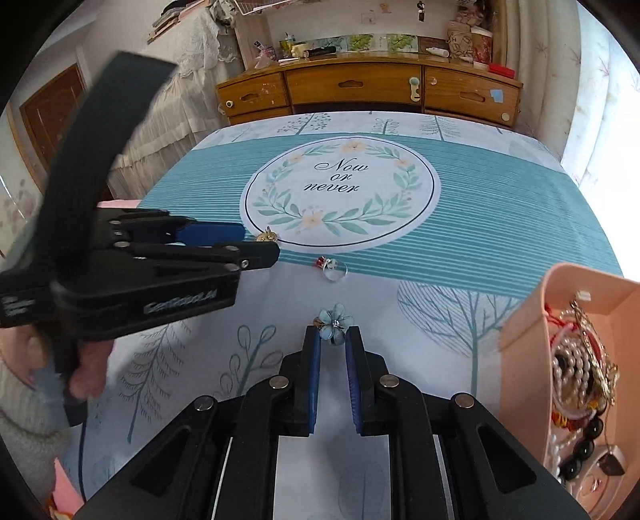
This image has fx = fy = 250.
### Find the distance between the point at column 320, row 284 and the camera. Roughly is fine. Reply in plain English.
About 0.16 meters from the camera.

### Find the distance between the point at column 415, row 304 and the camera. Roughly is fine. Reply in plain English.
About 0.14 meters from the camera.

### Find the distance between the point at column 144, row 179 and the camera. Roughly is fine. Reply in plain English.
About 1.17 meters from the camera.

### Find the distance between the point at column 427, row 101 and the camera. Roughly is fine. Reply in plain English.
About 0.62 meters from the camera.

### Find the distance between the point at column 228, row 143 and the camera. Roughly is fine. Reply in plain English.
About 0.36 meters from the camera.

